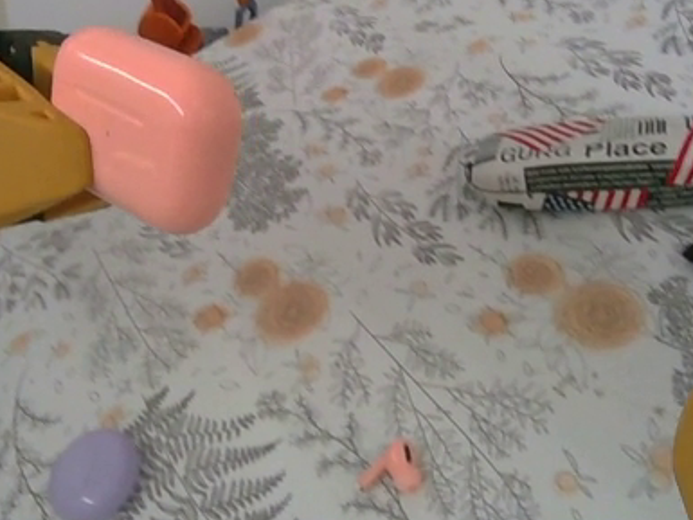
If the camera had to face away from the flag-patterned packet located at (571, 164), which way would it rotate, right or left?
left

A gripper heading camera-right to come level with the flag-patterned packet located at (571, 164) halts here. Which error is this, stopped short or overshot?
stopped short

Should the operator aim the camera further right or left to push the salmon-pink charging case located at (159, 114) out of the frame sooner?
right

